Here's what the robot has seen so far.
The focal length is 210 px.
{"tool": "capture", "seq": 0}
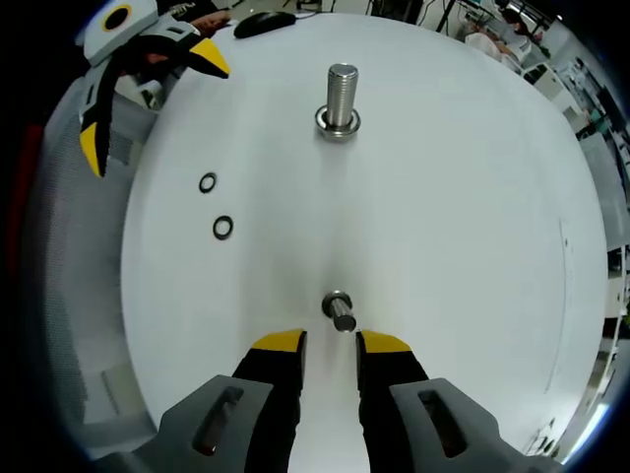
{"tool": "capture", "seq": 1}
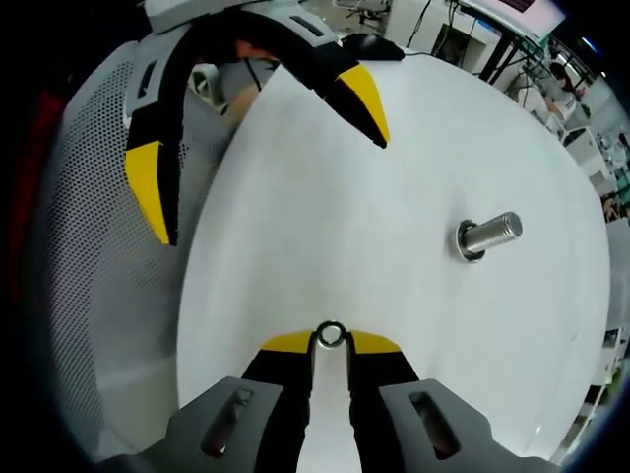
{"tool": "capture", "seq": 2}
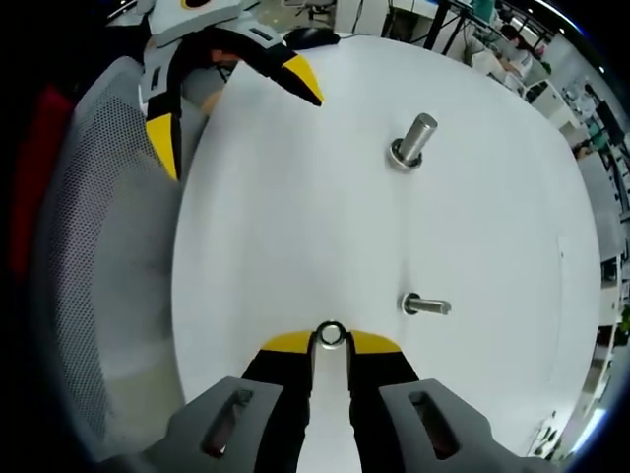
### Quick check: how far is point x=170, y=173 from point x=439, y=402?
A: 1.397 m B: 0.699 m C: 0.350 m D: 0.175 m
D

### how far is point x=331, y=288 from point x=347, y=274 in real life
0.018 m

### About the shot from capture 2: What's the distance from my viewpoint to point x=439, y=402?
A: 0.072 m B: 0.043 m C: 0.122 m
B

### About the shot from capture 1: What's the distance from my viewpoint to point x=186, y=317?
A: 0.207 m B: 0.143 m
B

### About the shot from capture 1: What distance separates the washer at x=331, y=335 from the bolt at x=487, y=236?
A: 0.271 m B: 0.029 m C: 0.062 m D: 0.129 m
D

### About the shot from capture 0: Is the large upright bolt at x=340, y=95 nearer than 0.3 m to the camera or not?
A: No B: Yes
B

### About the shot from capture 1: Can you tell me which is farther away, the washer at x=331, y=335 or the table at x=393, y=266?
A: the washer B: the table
B

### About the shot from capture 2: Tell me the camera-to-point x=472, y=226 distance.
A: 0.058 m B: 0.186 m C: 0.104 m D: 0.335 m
B

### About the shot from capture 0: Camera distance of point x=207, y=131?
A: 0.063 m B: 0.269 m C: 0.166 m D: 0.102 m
C

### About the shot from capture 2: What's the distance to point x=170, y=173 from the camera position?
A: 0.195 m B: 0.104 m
B

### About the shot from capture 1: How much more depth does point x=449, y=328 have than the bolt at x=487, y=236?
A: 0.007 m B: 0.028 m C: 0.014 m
B

